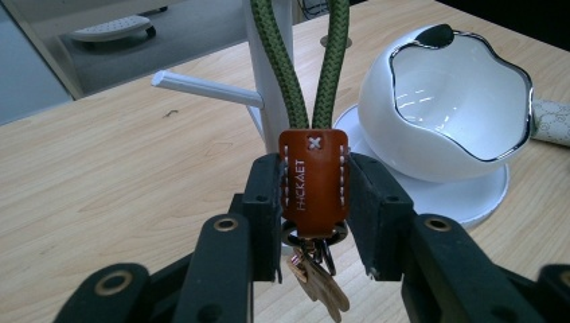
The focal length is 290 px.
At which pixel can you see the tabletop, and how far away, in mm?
(123, 167), 304 mm

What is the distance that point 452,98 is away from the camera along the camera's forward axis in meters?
0.284

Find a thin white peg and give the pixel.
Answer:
(205, 90)

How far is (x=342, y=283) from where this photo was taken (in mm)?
223

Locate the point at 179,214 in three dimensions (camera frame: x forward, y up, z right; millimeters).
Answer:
(266, -48, -96)

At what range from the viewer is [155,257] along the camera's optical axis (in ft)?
0.786

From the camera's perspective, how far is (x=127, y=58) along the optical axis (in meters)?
1.806

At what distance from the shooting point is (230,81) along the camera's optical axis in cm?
39.9

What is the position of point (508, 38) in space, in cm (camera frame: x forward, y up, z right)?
(44.2, 18.8, 34.2)

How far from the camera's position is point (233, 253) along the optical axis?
62mm

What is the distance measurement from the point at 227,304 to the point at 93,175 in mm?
311

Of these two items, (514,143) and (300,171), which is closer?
(300,171)

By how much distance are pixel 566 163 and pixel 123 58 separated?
2095 millimetres

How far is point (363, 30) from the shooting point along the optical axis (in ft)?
1.542

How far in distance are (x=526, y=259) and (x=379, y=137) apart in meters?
0.149

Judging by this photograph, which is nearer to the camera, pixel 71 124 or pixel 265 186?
pixel 265 186

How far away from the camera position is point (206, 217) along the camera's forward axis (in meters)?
0.263

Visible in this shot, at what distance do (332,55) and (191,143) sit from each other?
0.255m

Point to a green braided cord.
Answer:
(289, 74)

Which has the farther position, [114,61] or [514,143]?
[114,61]
